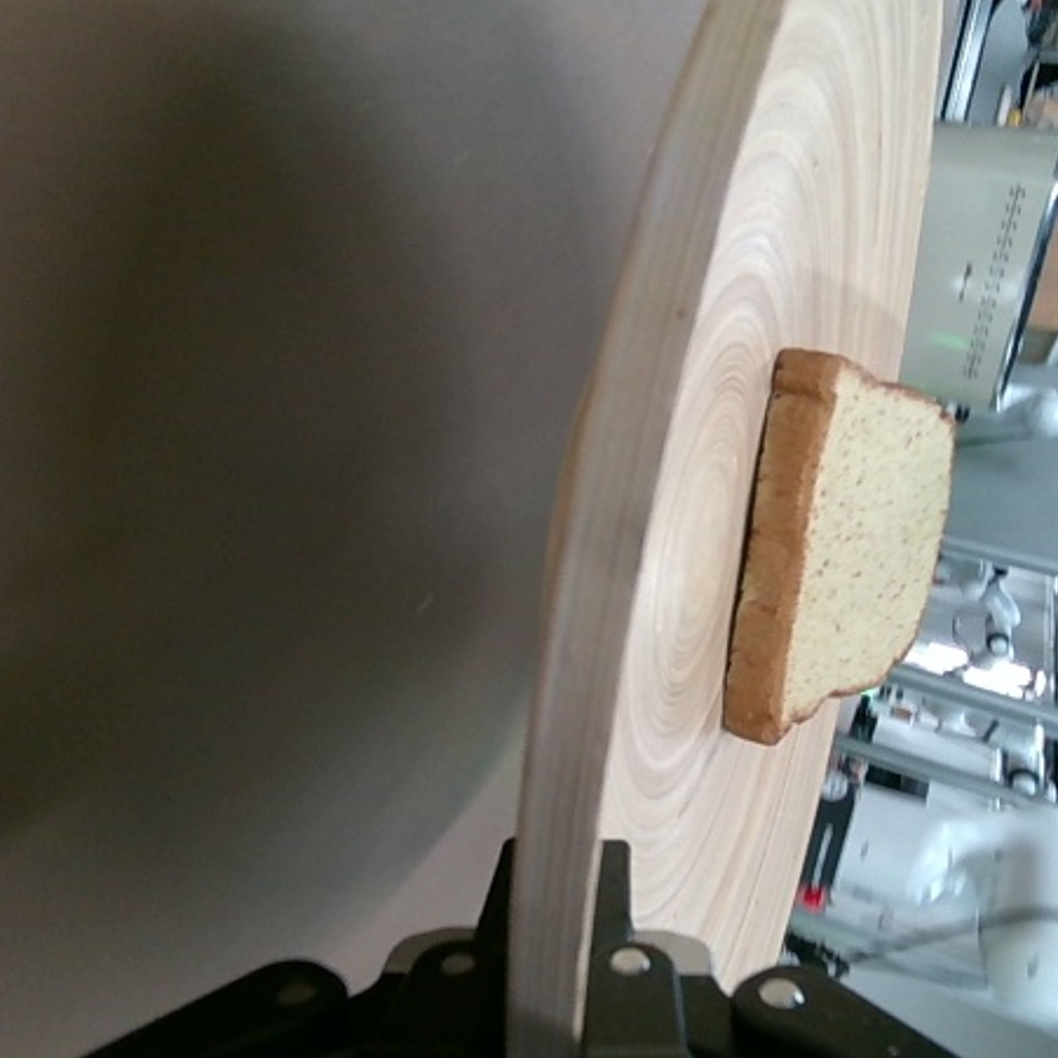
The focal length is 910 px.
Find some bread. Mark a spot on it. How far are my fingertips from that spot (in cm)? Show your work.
Where the fingertips would meet: at (564, 893), depth ~ 16.4 cm
Bread: at (838, 552), depth ~ 24.5 cm
Ahead = object depth - fingertip depth = 24.5 - 16.4 = 8.1 cm
Right of the fingertips ~ 6.9 cm
Down from the fingertips ~ -6.2 cm
Distance = sqrt(ahead**2 + right**2 + down**2) = sqrt(8.1**2 + 6.9**2 + (-6.2)**2) = 12.3 cm
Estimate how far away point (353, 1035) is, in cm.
10.9
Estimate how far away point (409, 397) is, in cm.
27.3
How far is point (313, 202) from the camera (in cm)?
21.6
